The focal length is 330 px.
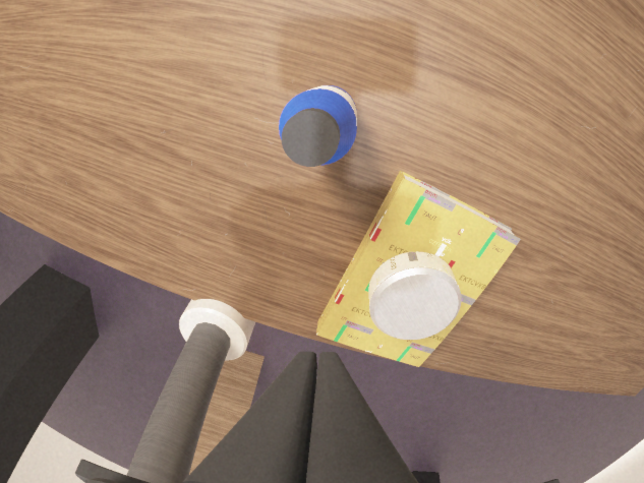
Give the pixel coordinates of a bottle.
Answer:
[316,127]

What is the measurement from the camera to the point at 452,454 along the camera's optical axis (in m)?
1.956

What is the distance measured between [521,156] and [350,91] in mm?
168

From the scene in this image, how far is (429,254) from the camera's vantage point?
0.289 m

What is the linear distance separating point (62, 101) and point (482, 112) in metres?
0.434

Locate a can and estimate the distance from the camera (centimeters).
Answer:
(413, 296), 27.8 centimeters

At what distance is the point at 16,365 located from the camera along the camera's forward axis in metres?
0.931

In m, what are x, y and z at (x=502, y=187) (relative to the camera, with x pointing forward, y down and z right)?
(0.281, -0.051, 0.170)

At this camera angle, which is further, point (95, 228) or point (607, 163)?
point (95, 228)

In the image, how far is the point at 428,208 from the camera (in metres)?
0.276

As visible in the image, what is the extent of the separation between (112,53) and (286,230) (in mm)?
258

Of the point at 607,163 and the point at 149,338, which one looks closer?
the point at 607,163

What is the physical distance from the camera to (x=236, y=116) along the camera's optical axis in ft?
0.903

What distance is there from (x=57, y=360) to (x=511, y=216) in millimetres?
1870

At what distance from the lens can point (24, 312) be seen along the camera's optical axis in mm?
1146

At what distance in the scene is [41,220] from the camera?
35.3 cm

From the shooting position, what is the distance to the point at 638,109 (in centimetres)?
21.6

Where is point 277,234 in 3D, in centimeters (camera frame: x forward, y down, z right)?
(32.8, -0.7, -4.4)

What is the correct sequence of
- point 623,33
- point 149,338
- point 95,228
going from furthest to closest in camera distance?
point 149,338, point 95,228, point 623,33

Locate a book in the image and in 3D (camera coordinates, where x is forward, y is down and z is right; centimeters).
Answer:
(412, 231), at (28.7, -0.9, 8.0)
